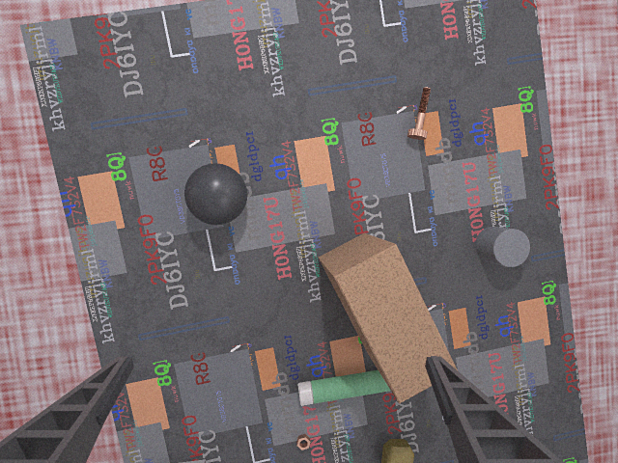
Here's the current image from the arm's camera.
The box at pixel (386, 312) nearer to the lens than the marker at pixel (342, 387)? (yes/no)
yes
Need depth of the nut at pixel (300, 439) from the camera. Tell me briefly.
Approximately 0.308 metres.
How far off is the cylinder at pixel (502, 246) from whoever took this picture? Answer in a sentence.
That's 0.288 metres.
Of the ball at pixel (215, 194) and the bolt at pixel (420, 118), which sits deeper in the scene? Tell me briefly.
The bolt, by depth.
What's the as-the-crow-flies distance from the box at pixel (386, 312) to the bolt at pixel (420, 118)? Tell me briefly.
0.152 metres or so.
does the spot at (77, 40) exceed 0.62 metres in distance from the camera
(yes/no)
no
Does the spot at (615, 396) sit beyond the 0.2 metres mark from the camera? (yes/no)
yes
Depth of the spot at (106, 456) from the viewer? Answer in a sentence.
Its depth is about 0.302 metres.
